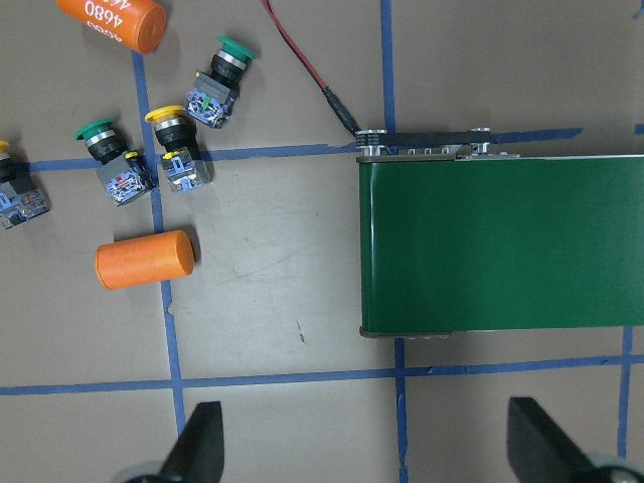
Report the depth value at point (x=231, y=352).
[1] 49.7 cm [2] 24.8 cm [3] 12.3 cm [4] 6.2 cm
[1] 49.7 cm
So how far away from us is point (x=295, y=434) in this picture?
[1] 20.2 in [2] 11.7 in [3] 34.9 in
[1] 20.2 in
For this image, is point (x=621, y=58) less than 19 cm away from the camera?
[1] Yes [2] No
[2] No
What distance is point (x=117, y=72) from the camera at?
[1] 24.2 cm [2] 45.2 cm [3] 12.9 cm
[2] 45.2 cm
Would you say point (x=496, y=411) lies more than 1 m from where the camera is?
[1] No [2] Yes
[1] No
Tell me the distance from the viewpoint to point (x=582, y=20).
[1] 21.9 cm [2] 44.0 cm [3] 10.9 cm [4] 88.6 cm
[2] 44.0 cm
